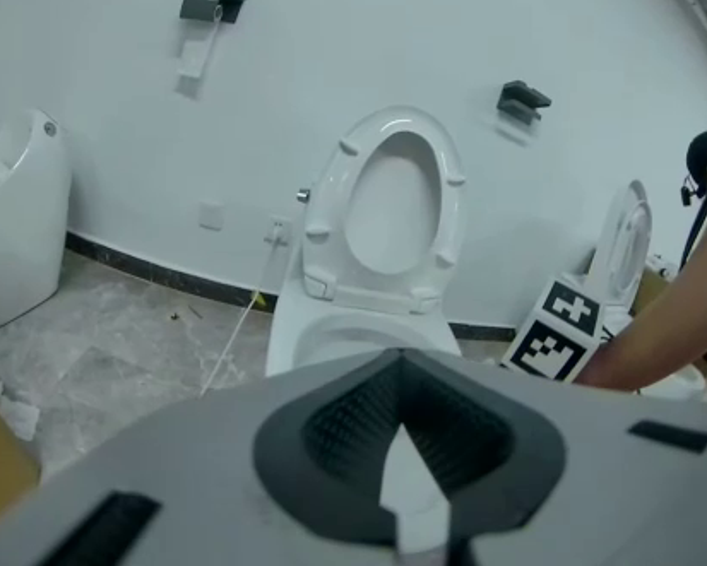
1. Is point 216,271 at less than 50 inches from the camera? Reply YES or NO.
YES
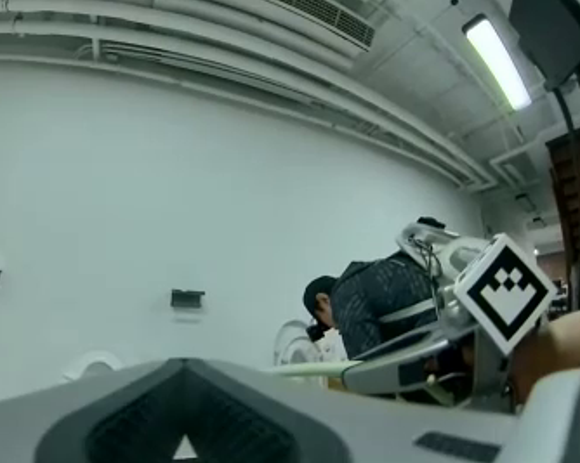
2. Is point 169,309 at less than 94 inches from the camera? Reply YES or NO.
YES
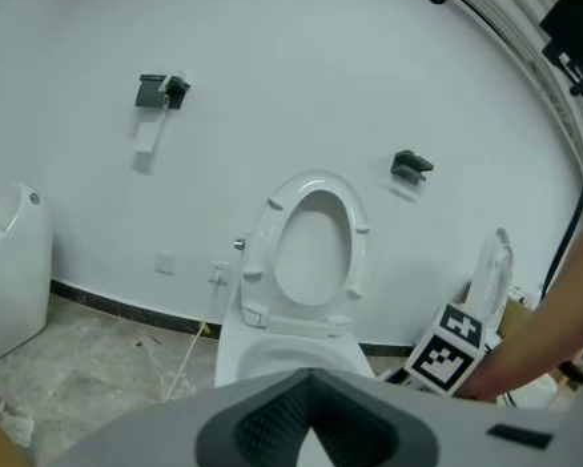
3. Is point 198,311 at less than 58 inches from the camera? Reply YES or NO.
YES
